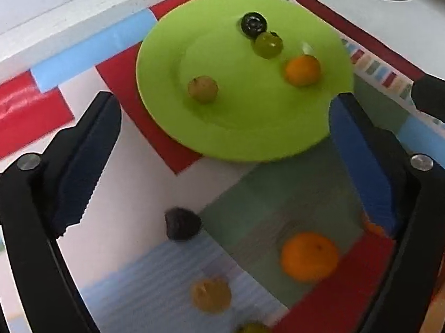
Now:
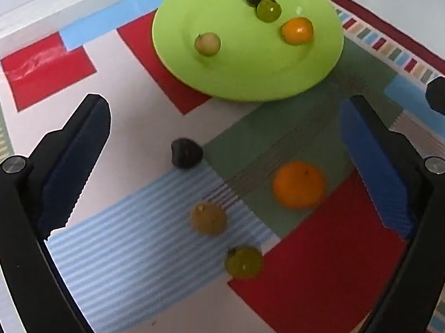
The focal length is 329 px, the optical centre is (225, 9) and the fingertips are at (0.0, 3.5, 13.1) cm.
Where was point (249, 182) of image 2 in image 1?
[254, 251]
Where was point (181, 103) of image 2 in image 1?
[173, 161]
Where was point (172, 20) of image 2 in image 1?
[159, 57]
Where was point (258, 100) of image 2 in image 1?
[262, 161]
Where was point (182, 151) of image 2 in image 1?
[177, 223]
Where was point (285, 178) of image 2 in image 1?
[295, 252]
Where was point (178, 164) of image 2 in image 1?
[173, 236]
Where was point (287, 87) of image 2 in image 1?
[293, 141]
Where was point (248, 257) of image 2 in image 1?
out of view
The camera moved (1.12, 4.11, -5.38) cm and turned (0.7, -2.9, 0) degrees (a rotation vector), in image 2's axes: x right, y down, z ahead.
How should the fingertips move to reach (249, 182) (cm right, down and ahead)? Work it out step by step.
Same point in image 1: (254, 251)
Lens distortion: too large to triangulate
Estimated depth: about 25.1 cm
Right of the camera: about 2.1 cm
Down from the camera: about 14.7 cm
Offset = (right, down, depth) - fingertips = (2.1, 14.7, 25.1) - (0.0, 3.5, 13.1) = (2.1, 11.2, 12.0) cm
Would closing now pinch that exact spot? no
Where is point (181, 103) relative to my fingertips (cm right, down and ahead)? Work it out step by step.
Same point in image 1: (173, 161)
Lens distortion: too large to triangulate
Estimated depth: about 31.6 cm
Right of the camera: about -4.3 cm
Down from the camera: about 9.3 cm
Offset = (right, down, depth) - fingertips = (-4.3, 9.3, 31.6) - (0.0, 3.5, 13.1) = (-4.3, 5.8, 18.5) cm
Would closing now pinch that exact spot? no
